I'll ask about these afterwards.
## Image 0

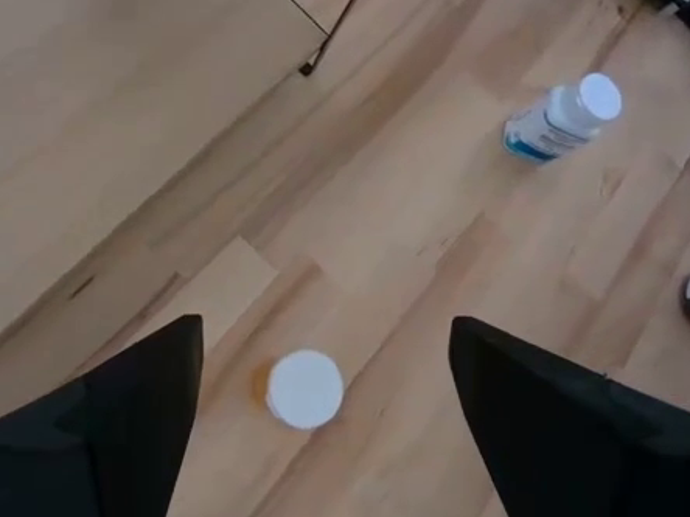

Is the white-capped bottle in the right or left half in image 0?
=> right
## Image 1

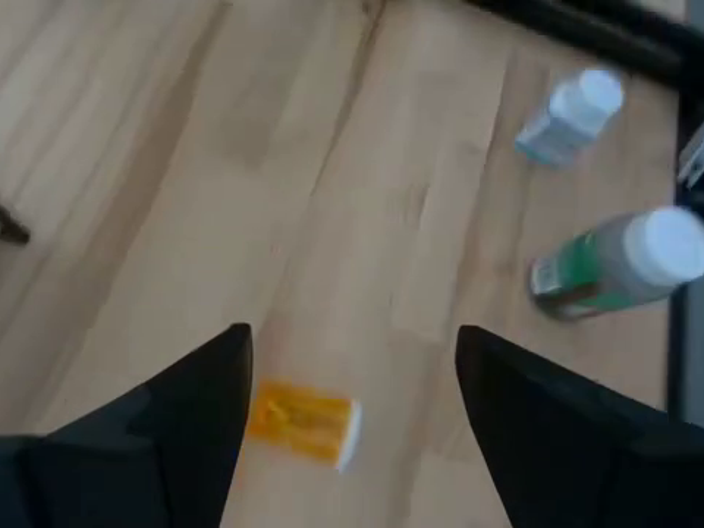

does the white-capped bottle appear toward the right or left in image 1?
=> right
